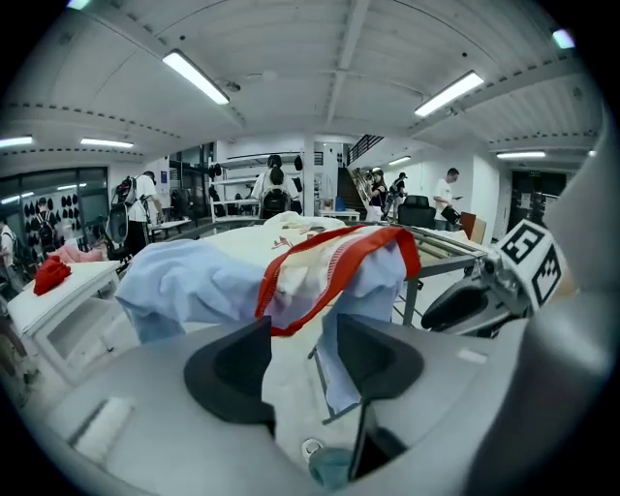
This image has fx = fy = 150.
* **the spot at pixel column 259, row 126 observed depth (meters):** 2.75
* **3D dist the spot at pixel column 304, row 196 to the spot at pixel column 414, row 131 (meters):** 3.05
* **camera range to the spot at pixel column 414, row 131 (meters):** 2.38
